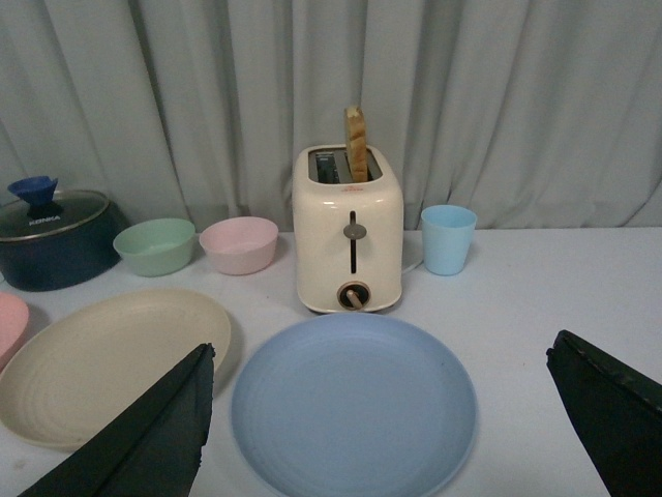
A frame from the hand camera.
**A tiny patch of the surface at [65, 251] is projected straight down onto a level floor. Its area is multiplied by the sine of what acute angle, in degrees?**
4°

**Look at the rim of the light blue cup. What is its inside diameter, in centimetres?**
7.3 cm

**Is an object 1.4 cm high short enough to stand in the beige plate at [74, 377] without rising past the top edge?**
yes

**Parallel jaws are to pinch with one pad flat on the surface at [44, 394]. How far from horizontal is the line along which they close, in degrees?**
74°

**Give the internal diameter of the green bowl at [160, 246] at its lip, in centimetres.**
11.0 cm

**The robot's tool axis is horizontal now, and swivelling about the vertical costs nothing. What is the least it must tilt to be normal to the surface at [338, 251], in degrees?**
1°

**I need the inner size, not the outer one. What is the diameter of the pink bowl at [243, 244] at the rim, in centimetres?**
10.9 cm

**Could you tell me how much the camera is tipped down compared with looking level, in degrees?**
30°

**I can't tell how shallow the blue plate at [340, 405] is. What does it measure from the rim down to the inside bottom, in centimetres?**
2.1 cm

